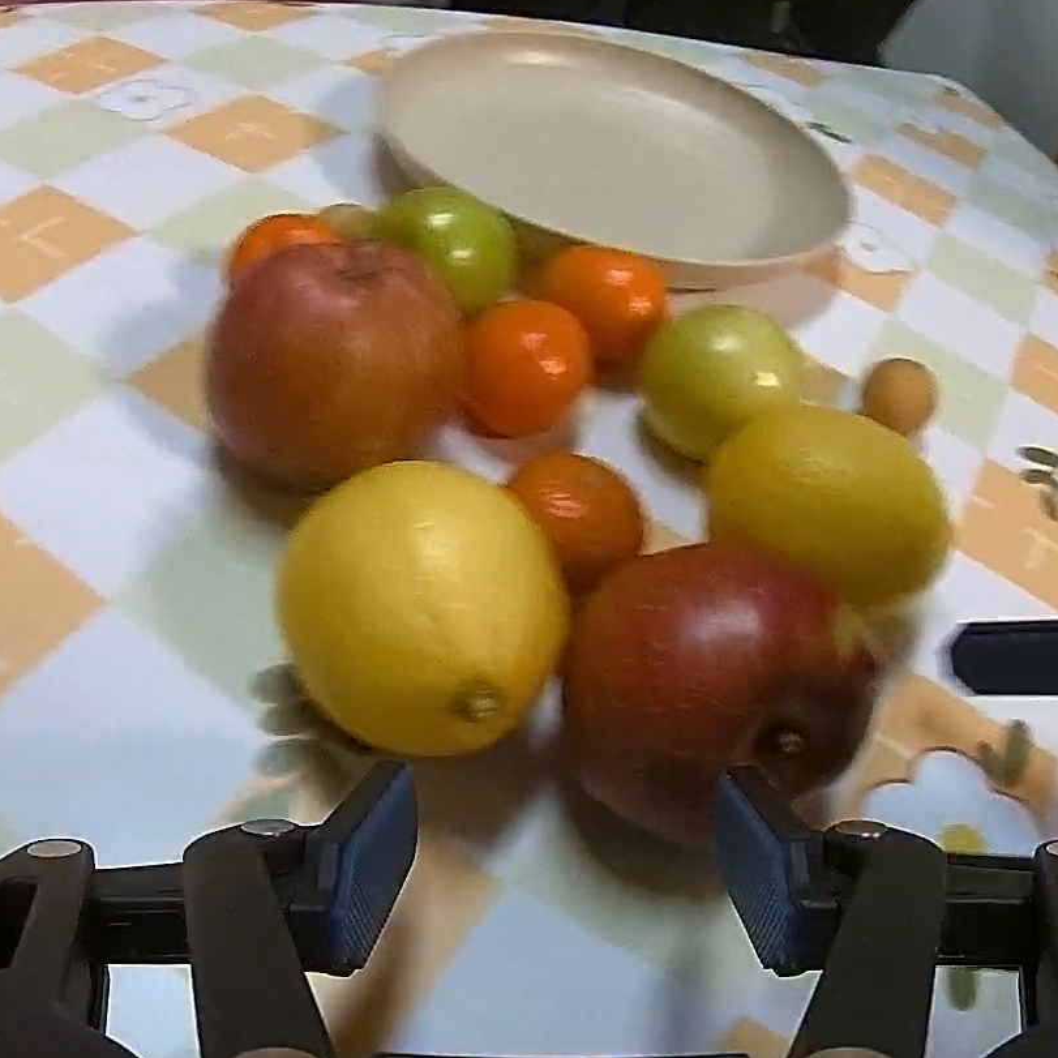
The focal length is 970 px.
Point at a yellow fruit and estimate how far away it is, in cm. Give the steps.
Location: (418, 583)
Edge pixels: (342, 485), (502, 734)
Apparent size = √((502 − 342)² + (734 − 485)²) = 296 px
Physical size ≈ 5.5 cm
Depth = focal length × physical size ÷ apparent size = 970 × 5.5 ÷ 296 = 18.0 cm
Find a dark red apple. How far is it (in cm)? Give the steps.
Location: (707, 660)
Edge pixels: (645, 827), (778, 561)
Apparent size = √((778 − 645)² + (827 − 561)²) = 297 px
Physical size ≈ 5.8 cm
Depth = focal length × physical size ÷ apparent size = 970 × 5.8 ÷ 297 = 18.9 cm
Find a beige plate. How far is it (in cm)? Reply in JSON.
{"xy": [598, 141], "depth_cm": 39.4}
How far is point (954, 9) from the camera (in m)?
1.23
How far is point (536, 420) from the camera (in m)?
0.26
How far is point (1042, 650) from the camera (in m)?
0.20
